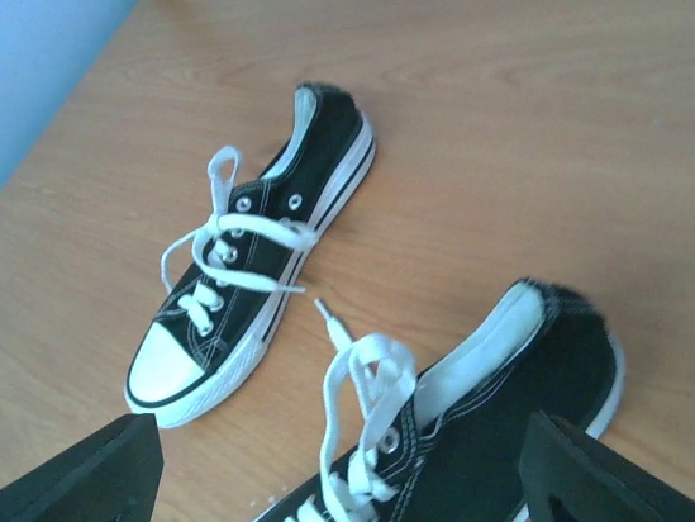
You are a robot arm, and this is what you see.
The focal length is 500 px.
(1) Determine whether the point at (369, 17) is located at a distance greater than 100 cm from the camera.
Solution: No.
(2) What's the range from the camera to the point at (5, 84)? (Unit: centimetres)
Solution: Around 66.1 cm.
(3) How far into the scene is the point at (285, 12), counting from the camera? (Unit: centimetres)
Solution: Around 51.4 cm.
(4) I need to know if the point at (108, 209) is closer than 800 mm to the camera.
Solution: Yes.
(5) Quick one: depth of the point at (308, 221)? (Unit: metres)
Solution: Around 0.329 m.
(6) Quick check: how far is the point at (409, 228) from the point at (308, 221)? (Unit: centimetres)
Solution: Around 6.7 cm.
